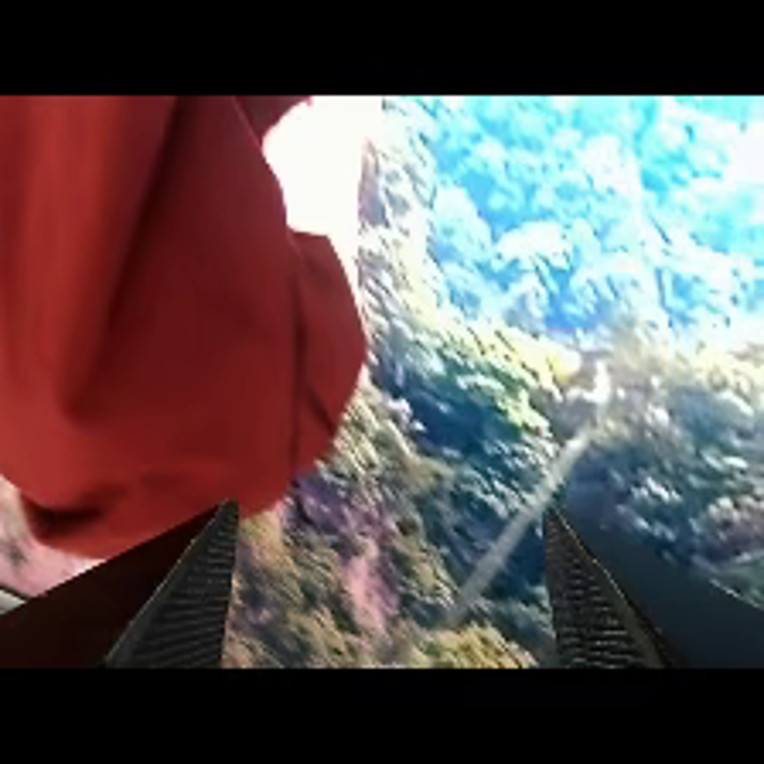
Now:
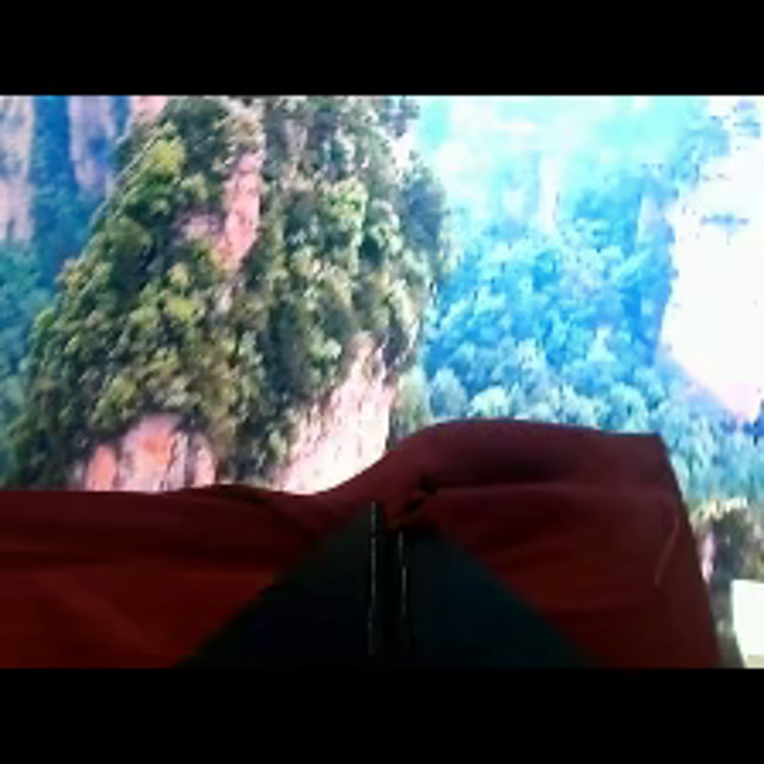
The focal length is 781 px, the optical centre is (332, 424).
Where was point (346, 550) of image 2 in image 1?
on the gripper
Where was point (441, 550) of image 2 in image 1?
on the gripper
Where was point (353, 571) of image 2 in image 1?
on the gripper
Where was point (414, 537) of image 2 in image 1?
on the gripper
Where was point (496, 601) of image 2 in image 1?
on the gripper
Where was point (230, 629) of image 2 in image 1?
on the gripper
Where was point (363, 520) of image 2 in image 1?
on the gripper
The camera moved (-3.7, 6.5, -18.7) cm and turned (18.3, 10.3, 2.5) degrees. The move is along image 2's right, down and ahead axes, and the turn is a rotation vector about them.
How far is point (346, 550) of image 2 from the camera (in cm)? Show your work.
In image 1: it moves with the camera, so can't triangulate
Estimated depth ≈ 14.4 cm
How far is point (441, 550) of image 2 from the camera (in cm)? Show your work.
In image 1: it moves with the camera, so can't triangulate
Estimated depth ≈ 14.4 cm
